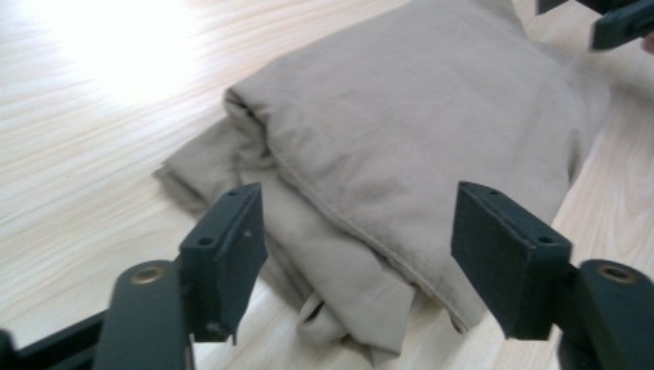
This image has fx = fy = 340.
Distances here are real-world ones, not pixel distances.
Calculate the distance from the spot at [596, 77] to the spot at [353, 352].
366 mm

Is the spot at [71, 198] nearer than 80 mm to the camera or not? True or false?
false

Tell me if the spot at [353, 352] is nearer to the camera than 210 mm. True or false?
true

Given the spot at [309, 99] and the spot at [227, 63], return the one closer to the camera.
the spot at [309, 99]

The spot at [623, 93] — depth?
330 mm

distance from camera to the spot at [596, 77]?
332 mm

